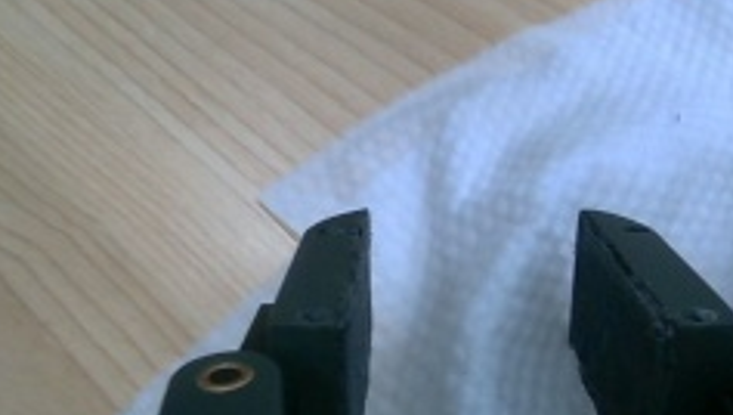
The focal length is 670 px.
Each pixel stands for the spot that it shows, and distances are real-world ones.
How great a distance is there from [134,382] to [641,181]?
0.329ft

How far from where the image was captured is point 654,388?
6.9 centimetres

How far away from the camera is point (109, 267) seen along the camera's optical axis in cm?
12.7

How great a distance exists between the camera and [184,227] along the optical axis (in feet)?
0.43

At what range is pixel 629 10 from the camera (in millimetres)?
160

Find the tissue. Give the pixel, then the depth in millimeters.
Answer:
[539,320], 108 millimeters

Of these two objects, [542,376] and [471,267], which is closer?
[542,376]

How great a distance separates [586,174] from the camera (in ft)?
0.42

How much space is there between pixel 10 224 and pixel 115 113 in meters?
0.03

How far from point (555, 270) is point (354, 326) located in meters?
0.05

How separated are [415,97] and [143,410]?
0.268ft

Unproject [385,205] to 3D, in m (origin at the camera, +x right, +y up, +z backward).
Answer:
(0.004, 0.000, -0.132)

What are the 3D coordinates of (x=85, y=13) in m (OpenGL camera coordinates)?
(-0.064, 0.044, -0.161)

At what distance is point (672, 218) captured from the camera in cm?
12.6

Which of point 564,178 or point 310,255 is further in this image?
point 564,178

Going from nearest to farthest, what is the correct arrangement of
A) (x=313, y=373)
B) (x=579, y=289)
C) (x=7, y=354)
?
(x=313, y=373) < (x=579, y=289) < (x=7, y=354)

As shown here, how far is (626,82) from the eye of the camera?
0.15 m

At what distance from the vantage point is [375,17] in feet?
0.52
